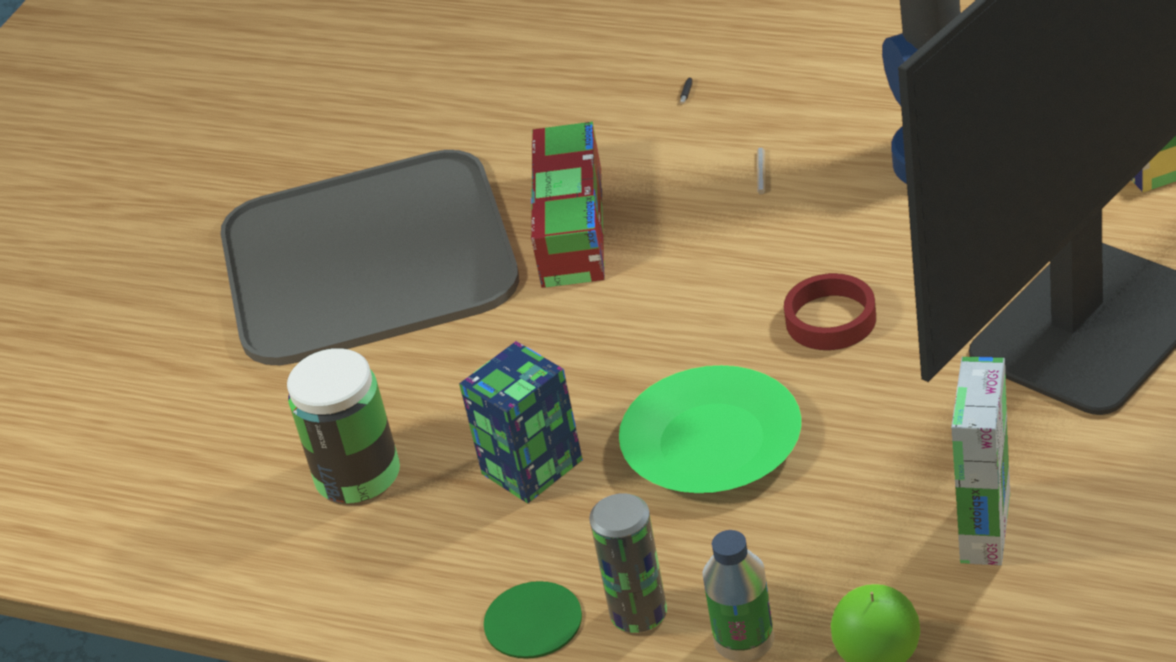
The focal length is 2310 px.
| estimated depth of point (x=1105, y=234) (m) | 2.41 |
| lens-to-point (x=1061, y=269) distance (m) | 2.25 |
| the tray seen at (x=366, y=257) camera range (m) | 2.56 |
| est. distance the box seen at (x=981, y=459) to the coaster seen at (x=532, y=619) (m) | 0.44 |
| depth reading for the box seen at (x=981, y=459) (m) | 2.00 |
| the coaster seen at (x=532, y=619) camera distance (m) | 2.12 |
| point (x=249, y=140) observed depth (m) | 2.77 |
